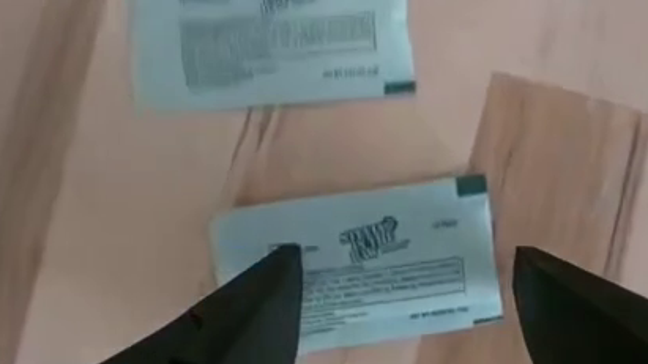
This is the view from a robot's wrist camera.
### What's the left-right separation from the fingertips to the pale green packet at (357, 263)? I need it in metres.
Looks like 0.013 metres left.

